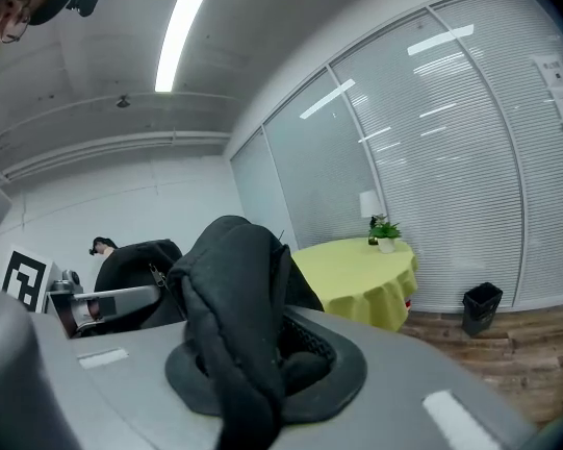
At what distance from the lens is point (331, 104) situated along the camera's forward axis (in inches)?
49.35

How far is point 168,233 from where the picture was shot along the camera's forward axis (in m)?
2.165

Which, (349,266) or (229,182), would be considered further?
(229,182)

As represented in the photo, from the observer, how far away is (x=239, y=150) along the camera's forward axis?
2.475 meters

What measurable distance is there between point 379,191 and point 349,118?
696mm

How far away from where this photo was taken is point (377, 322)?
56.4 cm

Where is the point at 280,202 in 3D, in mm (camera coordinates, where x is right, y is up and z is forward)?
(-13, 298, 2076)

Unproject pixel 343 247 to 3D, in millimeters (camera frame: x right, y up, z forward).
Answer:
(523, -187, 1270)

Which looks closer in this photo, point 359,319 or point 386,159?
point 359,319

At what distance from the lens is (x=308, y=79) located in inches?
50.89

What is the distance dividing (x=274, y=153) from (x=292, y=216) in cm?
85.5

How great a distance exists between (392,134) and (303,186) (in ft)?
3.334

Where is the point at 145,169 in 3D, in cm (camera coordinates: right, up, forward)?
(-230.0, 94.6, 203.6)

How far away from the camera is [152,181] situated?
6.879 feet

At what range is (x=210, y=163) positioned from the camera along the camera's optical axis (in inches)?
108.21

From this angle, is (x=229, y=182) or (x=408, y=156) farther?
(x=229, y=182)

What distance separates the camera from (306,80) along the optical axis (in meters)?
1.309

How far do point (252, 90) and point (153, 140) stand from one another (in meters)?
1.687

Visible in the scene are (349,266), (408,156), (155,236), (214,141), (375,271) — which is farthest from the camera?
(214,141)

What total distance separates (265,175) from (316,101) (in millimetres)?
1149

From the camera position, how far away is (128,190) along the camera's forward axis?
6.065 ft

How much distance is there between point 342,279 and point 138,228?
9.064 feet

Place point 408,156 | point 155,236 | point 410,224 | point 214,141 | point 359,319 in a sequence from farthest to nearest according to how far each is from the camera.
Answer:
point 214,141 → point 155,236 → point 410,224 → point 408,156 → point 359,319
